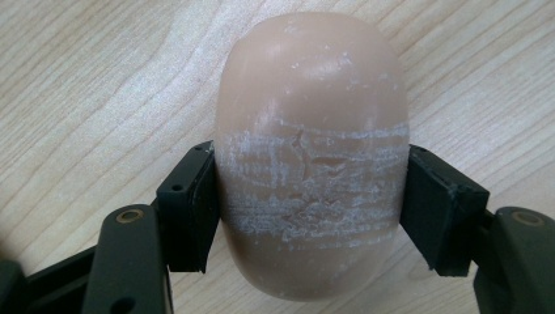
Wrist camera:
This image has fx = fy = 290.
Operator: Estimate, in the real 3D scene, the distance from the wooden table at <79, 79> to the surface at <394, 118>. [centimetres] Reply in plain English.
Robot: The wooden table at <79, 79> and the surface at <394, 118> are 10.2 centimetres apart.
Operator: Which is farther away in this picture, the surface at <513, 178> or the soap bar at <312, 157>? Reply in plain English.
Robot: Depth comparison of the surface at <513, 178> and the soap bar at <312, 157>: the farther is the surface at <513, 178>.
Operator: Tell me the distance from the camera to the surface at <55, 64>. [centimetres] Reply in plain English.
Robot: The camera depth at the surface at <55, 64> is 9.6 centimetres.
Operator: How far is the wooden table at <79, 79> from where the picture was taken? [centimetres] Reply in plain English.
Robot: From where the picture was taken, the wooden table at <79, 79> is about 9.7 centimetres away.
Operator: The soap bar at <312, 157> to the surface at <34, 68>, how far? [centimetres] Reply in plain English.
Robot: Taking depth into account, the soap bar at <312, 157> and the surface at <34, 68> are 10.1 centimetres apart.
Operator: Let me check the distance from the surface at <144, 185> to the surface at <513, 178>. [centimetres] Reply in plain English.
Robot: Going straight from the surface at <144, 185> to the surface at <513, 178> covers 13.5 centimetres.
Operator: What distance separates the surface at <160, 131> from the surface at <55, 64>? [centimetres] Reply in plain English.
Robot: The surface at <160, 131> and the surface at <55, 64> sit about 4.1 centimetres from each other.
